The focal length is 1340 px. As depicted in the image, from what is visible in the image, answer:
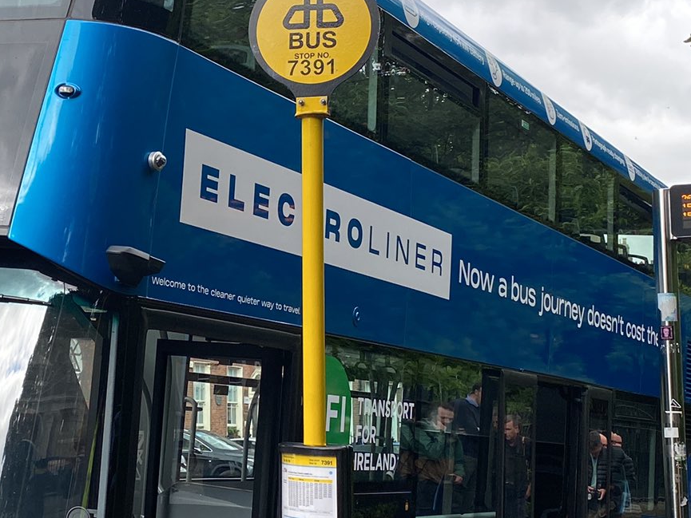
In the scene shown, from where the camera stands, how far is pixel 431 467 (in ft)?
24.0

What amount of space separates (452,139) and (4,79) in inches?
141

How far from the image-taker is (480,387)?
26.2 ft

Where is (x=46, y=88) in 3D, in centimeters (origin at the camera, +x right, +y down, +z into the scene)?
(-105, -60, 464)

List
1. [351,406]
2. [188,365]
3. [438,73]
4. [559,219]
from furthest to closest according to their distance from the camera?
[559,219]
[438,73]
[351,406]
[188,365]

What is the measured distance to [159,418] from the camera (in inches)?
192

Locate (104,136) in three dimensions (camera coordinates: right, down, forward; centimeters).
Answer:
(-86, -44, 473)

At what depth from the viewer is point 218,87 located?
5502 millimetres

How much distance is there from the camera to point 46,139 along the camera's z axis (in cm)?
459

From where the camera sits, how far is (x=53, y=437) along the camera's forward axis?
14.6ft

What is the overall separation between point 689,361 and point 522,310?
16.8 feet

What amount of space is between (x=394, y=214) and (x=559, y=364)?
2.85 m

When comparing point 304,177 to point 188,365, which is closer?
point 304,177

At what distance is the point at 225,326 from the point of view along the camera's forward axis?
5412mm

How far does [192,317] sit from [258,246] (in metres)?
0.69

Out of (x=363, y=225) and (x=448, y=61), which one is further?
(x=448, y=61)

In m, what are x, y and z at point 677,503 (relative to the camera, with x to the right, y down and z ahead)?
(1.85, 1.38, 7.97)

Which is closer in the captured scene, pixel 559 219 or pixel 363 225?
pixel 363 225

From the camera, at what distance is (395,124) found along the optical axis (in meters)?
7.05

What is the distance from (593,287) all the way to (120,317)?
20.3ft

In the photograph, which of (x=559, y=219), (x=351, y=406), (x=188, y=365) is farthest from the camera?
(x=559, y=219)

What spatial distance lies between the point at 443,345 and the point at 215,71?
8.56 feet

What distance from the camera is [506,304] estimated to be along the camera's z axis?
8.45m
